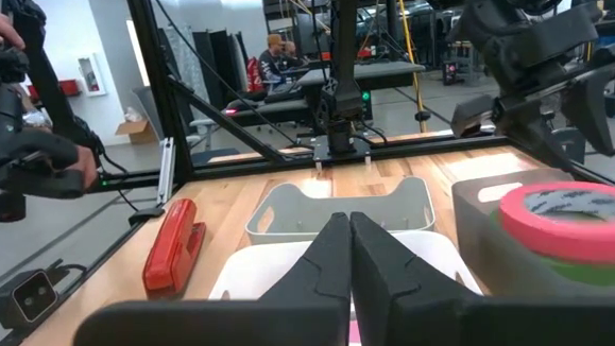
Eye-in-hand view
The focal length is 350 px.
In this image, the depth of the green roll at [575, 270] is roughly 27.6 centimetres.
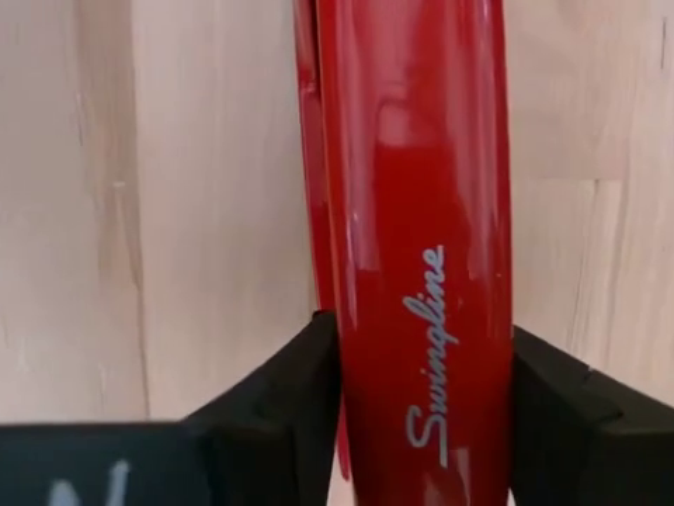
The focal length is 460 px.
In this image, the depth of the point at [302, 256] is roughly 13.1 centimetres.
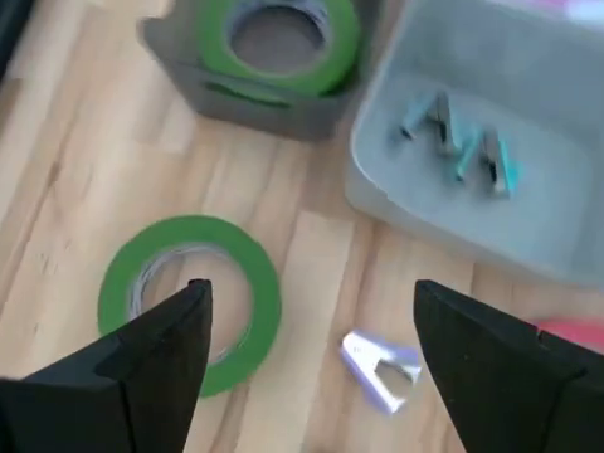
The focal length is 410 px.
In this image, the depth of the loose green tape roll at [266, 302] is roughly 25.9 centimetres.
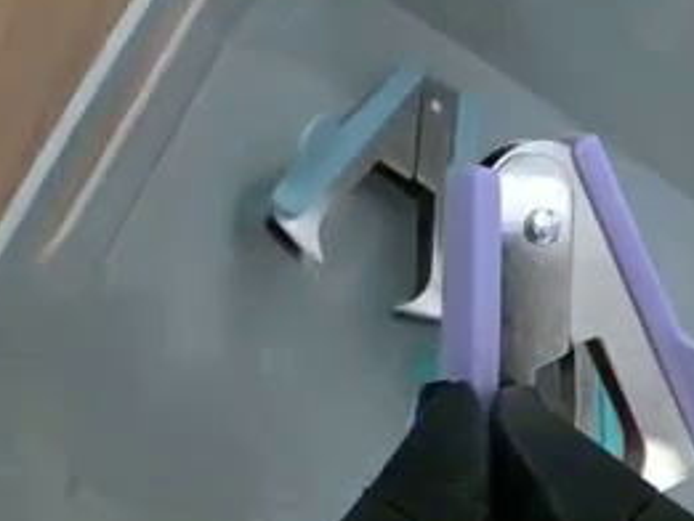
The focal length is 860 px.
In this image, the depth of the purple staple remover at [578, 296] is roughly 12.9 centimetres.
